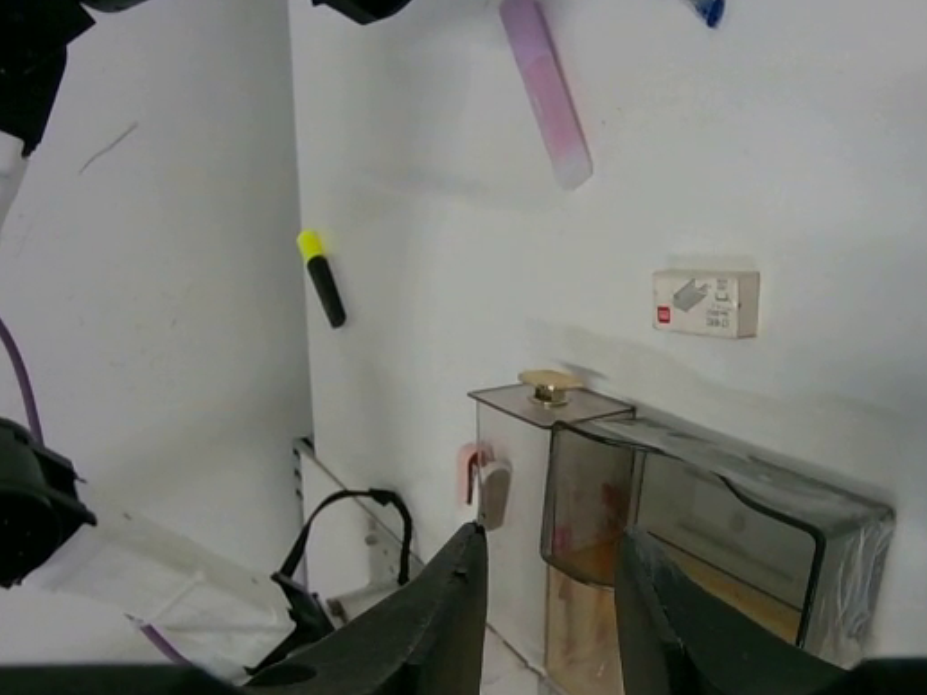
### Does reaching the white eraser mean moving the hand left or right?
right

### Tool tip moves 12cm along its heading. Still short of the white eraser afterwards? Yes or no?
yes

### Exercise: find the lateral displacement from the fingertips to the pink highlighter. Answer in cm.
1.6 left

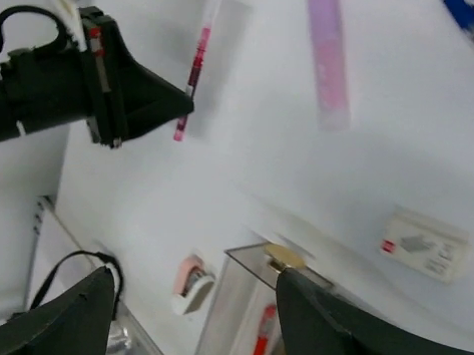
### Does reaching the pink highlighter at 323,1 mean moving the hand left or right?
right

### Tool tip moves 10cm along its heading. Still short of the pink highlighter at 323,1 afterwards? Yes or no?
yes

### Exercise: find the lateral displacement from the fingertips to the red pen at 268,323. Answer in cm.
7.1 right

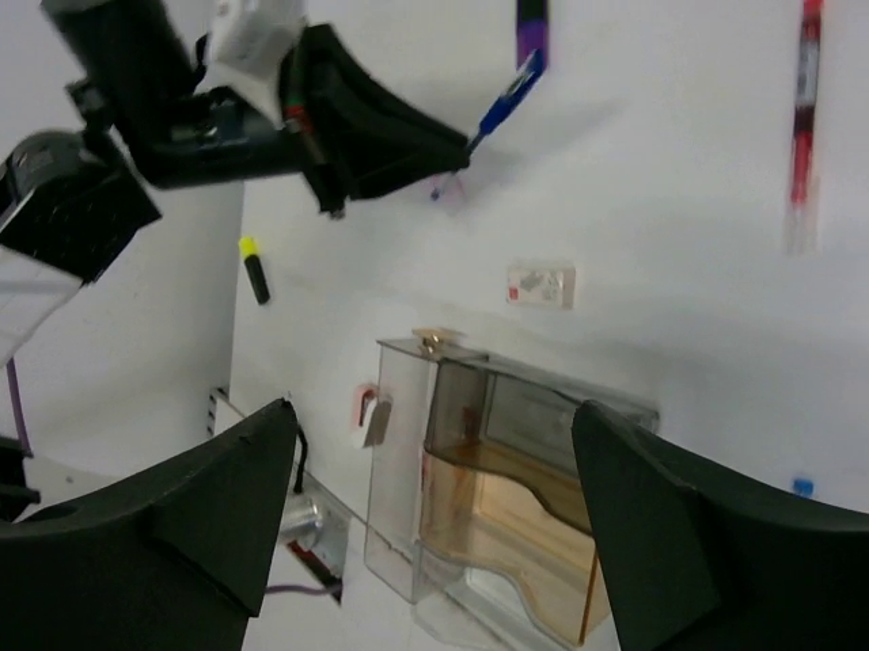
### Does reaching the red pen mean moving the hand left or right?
right

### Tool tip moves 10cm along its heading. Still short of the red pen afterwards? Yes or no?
yes

